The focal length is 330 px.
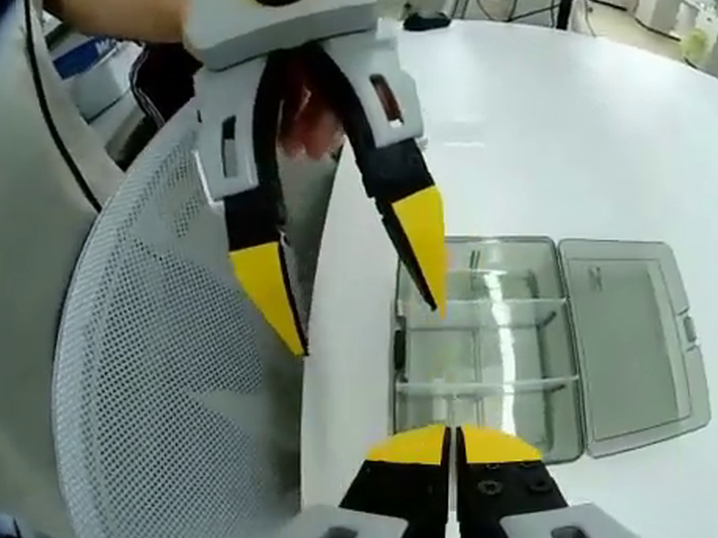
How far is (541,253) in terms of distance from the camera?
22.2 centimetres

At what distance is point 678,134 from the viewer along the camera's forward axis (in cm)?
29.8

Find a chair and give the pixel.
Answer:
(165,414)

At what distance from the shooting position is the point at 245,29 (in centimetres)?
9.4

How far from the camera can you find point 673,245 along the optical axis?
0.226 m

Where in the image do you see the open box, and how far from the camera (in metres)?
(541, 352), 0.218 metres

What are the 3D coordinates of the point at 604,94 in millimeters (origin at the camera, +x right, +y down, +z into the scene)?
(364, -287, 360)

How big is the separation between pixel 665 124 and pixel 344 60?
0.530 meters

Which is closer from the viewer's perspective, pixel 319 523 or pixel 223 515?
pixel 319 523

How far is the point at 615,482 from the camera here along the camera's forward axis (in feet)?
0.502

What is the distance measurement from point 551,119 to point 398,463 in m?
0.431

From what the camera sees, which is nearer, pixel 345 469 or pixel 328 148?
pixel 328 148

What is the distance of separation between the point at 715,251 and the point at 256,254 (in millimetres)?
439

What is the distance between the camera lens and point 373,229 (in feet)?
1.017

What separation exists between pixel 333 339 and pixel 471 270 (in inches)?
5.04

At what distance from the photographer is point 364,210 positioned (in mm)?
323

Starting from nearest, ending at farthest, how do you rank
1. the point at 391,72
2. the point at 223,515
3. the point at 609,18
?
the point at 391,72
the point at 223,515
the point at 609,18

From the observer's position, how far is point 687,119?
31.1 centimetres

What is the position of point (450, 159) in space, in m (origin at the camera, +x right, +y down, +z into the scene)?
(0.095, -0.120, 0.336)

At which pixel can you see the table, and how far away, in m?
[651, 132], 0.307 m
